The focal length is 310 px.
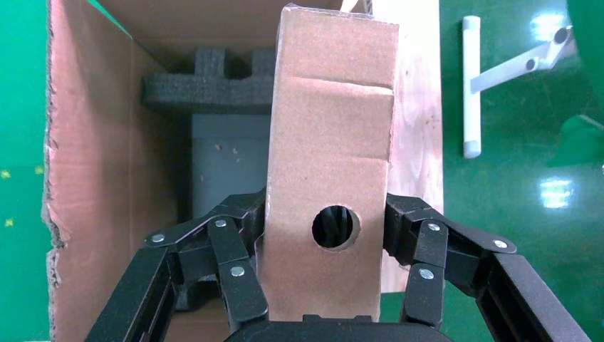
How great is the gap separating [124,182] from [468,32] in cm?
127.3

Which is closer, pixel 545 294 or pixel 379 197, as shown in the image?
pixel 545 294

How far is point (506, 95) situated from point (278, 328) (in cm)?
146.1

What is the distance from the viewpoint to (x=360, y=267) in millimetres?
132

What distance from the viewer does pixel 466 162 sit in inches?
48.56

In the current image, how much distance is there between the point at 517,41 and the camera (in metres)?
1.212

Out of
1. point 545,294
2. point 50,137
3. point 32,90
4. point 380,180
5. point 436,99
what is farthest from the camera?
point 436,99

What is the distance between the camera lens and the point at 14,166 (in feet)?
1.513

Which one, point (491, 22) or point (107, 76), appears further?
point (491, 22)

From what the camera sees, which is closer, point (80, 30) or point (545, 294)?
point (545, 294)

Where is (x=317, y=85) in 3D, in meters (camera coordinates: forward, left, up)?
(0.126, -0.005, 0.036)

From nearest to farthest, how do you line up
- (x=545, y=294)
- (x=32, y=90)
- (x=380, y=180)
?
(x=545, y=294) → (x=380, y=180) → (x=32, y=90)

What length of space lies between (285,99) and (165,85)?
1.179 ft

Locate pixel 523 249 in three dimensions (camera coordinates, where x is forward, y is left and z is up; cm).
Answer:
(129.9, -92.8, -31.5)

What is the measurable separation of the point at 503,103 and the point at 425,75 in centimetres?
44.1

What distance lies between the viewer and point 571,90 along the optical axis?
4.152 feet

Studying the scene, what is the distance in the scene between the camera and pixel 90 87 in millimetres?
321

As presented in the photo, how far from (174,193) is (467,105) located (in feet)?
3.649

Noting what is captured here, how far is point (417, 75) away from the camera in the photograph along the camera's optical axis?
3.399ft

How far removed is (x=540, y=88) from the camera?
1.248m

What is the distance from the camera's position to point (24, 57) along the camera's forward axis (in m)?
0.453

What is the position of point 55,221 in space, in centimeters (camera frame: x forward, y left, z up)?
(27.2, 22.0, -4.1)

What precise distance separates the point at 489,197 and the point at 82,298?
1364 mm
